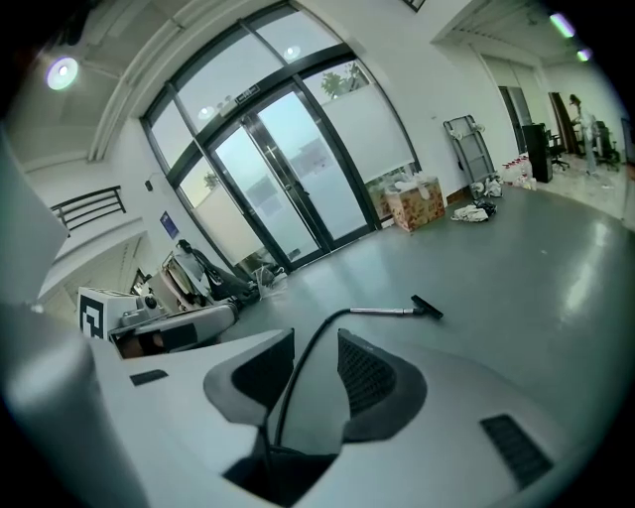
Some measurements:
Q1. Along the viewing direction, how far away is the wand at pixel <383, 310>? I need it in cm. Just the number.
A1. 101.7

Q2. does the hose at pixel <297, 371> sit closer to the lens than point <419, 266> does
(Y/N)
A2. Y

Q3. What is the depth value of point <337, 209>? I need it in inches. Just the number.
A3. 81.6

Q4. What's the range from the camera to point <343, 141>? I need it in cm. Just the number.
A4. 165.9

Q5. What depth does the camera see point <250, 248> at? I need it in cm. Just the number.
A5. 235.5

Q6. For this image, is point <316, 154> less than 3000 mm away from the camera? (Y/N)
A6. Y

